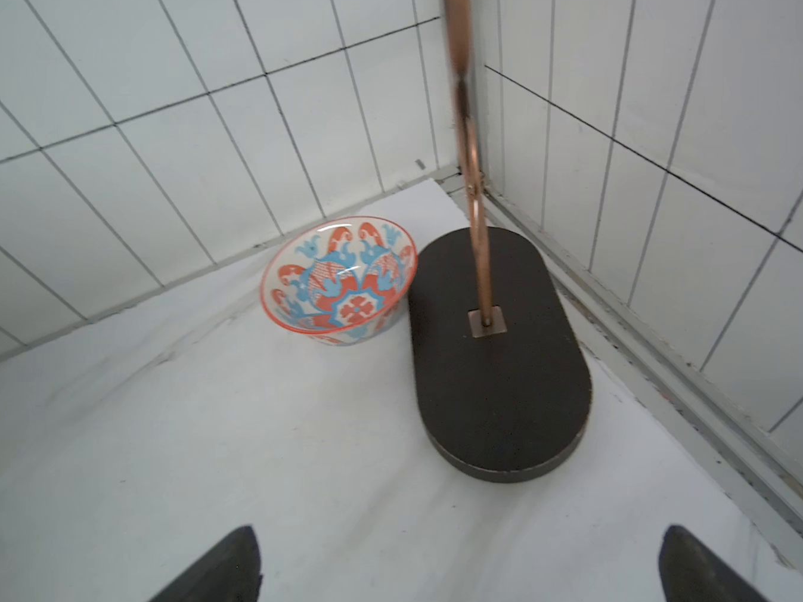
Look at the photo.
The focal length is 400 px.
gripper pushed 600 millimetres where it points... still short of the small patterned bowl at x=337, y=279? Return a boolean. False
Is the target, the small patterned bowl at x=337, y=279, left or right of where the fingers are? Left
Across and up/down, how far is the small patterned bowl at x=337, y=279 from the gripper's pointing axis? 117 millimetres to the left / 46 millimetres down
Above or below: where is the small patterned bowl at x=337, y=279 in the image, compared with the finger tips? Above
